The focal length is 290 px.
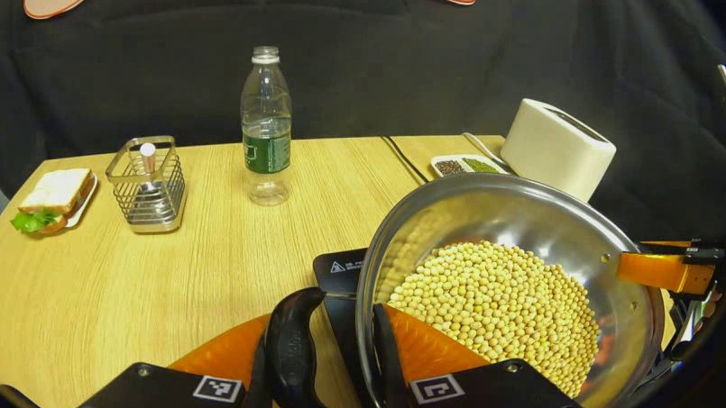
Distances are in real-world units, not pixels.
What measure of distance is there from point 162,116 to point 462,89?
745mm

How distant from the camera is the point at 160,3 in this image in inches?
12.15

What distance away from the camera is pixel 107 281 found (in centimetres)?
22.9

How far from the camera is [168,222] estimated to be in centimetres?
30.4

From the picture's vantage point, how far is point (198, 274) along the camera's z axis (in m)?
0.280

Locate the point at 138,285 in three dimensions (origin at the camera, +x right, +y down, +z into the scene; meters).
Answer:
(-0.248, 0.115, 0.243)

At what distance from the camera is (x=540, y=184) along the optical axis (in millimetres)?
248

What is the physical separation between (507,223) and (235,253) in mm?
299

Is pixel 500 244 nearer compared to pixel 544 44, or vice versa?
pixel 500 244

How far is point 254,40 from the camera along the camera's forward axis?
0.450 metres

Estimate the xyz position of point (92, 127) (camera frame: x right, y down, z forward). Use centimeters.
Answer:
(-63.2, -18.9, 43.0)

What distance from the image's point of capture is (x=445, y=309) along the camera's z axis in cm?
20.2

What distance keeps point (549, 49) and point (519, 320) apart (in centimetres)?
89.1

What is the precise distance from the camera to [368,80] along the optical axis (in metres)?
0.589

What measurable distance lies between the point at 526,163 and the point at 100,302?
70.9cm

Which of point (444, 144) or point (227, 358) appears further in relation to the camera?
point (444, 144)

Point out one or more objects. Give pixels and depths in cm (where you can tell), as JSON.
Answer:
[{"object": "black induction cooktop", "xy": [338, 268], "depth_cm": 25.8}, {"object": "wooden table", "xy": [108, 296], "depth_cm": 21.5}, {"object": "water bottle", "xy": [266, 126]}, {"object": "wire basket", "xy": [147, 185]}, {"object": "plate", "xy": [76, 218]}, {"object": "steel pot", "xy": [559, 224], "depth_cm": 24.6}]
